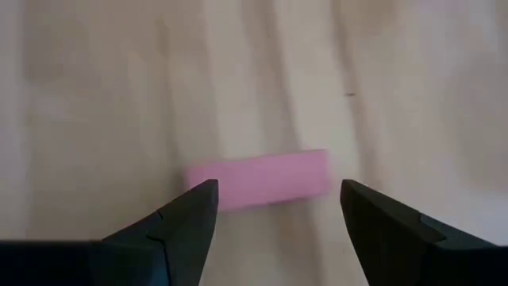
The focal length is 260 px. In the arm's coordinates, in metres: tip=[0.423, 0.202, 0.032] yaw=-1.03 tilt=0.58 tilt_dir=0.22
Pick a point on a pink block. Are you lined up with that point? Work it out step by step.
Pink block: pixel (258, 182)
Where the gripper would land: (264, 189)
Error right in the image ≈ -0.003 m
Error up in the image ≈ 0.004 m
Image right, in the arm's axes = (cos(yaw), sin(yaw)) = (cos(-1.03), sin(-1.03)) = (0.515, -0.857)
Image up, in the arm's axes = (-sin(yaw), cos(yaw)) = (0.857, 0.515)
Move = error right × image right + error up × image up = -0.003 × (0.515, -0.857) + 0.004 × (0.857, 0.515) = (0.002, 0.005) m
Goal = tip + move = (0.423, 0.202) + (0.002, 0.005) = (0.425, 0.207) m
Length of the move = √(0.002² + 0.005²) = 0.005 m
Lined up (within 0.02 m)? 0.005 < 0.02, so yes
